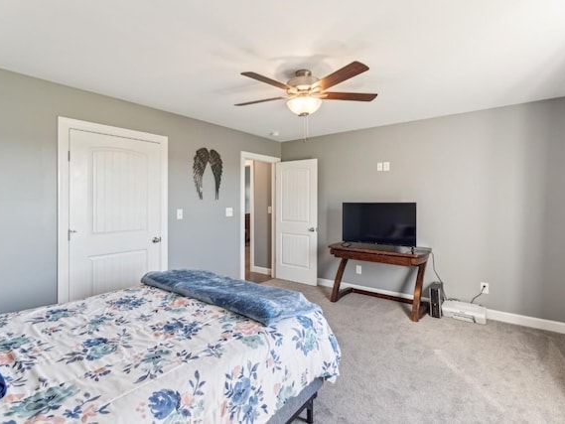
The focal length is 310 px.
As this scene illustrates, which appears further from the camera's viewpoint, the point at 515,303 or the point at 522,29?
the point at 515,303

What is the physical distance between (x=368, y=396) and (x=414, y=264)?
1729mm

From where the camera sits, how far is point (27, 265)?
2553 millimetres

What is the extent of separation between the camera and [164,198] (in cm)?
353

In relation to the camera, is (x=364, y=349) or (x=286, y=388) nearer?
(x=286, y=388)

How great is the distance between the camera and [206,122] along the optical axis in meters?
3.99

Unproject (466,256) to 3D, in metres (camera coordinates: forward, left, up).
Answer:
(3.70, -2.14, -0.52)

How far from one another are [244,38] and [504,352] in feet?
10.8

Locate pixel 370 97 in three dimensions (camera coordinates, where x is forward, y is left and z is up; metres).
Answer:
(2.45, -0.68, 0.89)

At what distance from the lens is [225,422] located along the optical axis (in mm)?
1200

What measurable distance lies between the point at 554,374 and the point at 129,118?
4340mm

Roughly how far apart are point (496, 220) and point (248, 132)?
3.30 metres

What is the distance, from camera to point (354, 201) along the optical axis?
4.53m

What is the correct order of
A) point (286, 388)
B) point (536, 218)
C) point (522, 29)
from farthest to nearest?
point (536, 218), point (522, 29), point (286, 388)

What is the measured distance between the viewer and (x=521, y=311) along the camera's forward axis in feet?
11.2

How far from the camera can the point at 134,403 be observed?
1.02 metres

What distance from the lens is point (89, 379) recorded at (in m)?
1.13

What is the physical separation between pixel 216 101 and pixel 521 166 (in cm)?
327

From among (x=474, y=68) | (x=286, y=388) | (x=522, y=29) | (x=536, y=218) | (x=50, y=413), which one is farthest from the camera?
(x=536, y=218)

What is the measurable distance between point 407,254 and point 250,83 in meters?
2.48

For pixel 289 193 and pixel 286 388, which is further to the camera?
pixel 289 193

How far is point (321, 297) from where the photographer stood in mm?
4251

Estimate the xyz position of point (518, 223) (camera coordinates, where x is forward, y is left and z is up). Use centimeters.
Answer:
(340, -251, -13)
